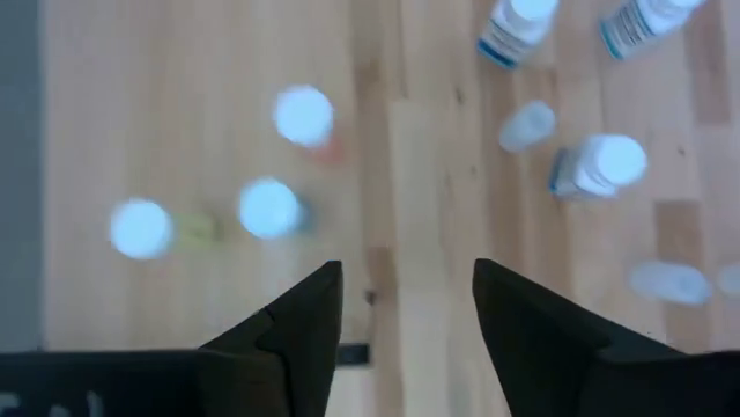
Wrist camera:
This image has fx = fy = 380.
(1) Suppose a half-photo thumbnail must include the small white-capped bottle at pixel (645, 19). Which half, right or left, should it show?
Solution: Right
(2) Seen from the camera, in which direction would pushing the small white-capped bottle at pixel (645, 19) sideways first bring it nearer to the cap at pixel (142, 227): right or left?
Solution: Left
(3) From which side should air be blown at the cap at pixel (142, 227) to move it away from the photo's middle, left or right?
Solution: Right
